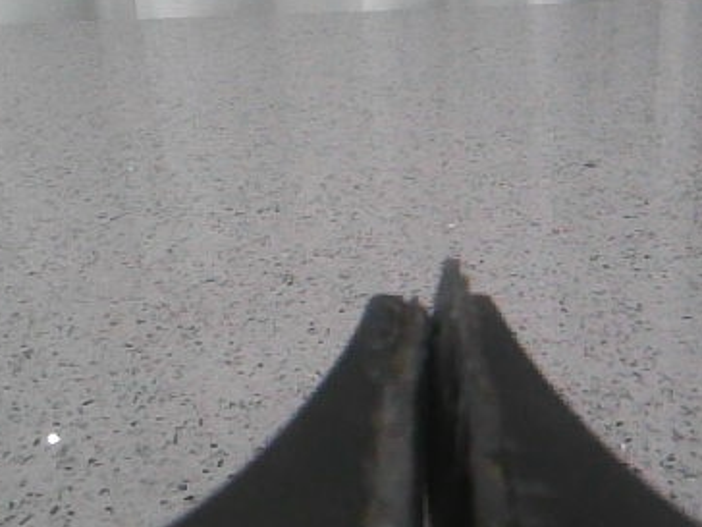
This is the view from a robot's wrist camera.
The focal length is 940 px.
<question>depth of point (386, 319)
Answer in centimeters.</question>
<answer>11.2</answer>
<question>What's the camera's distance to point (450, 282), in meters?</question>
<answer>0.126</answer>
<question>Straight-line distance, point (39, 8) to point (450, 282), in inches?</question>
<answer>27.3</answer>
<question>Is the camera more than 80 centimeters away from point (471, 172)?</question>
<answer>no</answer>
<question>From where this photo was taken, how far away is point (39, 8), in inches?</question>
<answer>29.1</answer>
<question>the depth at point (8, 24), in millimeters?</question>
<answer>736</answer>
